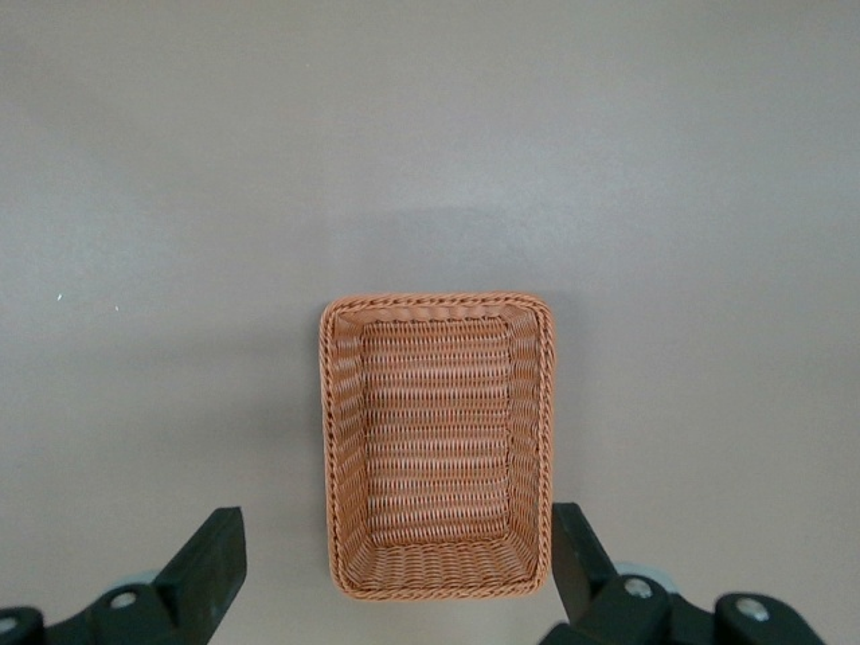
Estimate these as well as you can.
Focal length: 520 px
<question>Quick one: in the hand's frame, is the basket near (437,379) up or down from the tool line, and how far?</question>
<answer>down: 5.4 centimeters</answer>
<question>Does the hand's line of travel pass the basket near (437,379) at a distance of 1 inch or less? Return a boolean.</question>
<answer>false</answer>
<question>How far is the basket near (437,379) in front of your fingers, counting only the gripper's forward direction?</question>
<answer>43.2 centimeters</answer>
